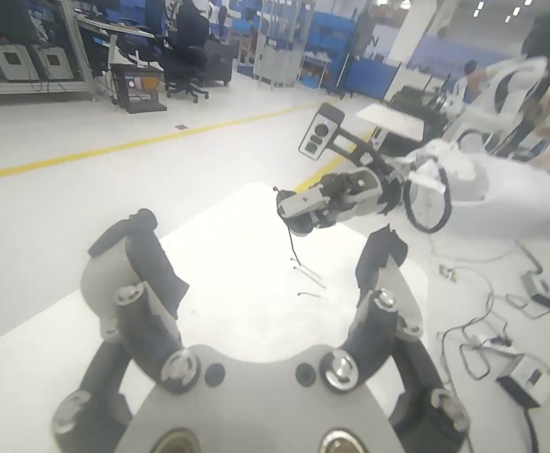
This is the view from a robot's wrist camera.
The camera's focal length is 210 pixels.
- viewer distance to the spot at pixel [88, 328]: 0.32 m.
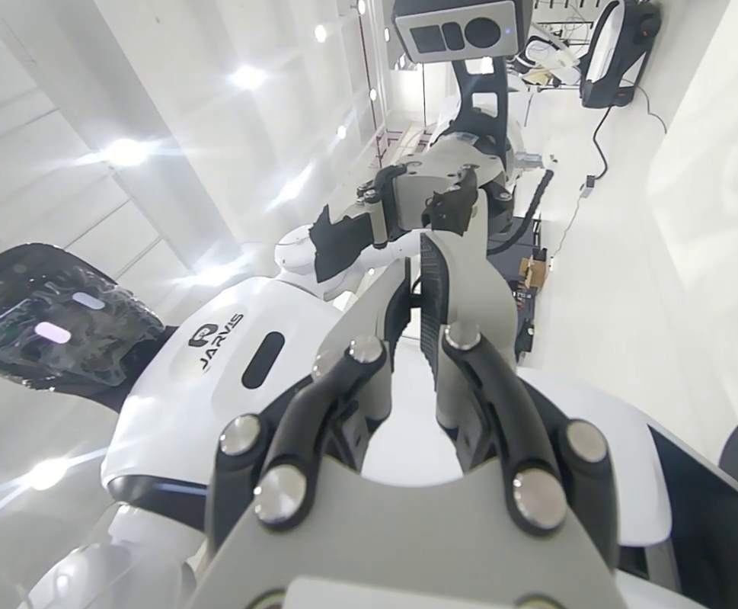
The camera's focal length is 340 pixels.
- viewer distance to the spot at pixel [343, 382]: 0.09 m.
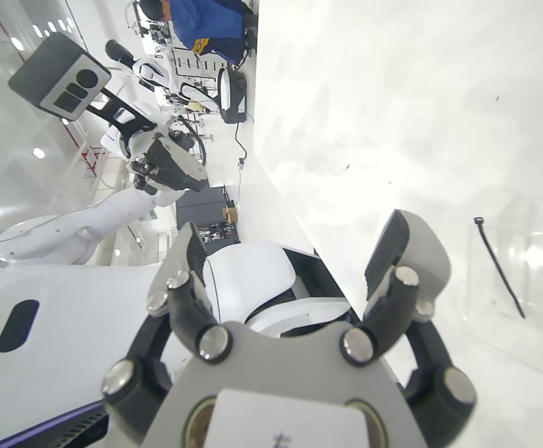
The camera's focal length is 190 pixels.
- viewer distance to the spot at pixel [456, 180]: 0.18 m.
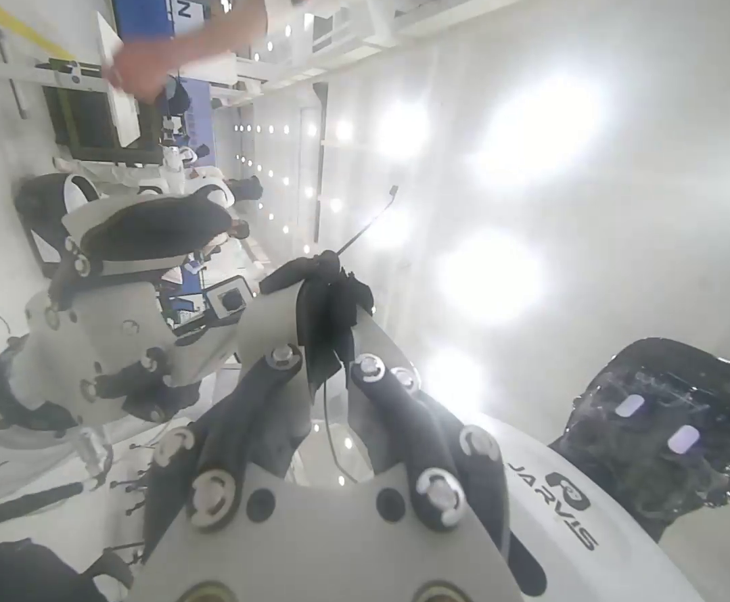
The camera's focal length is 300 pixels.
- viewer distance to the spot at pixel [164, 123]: 2.17 m.
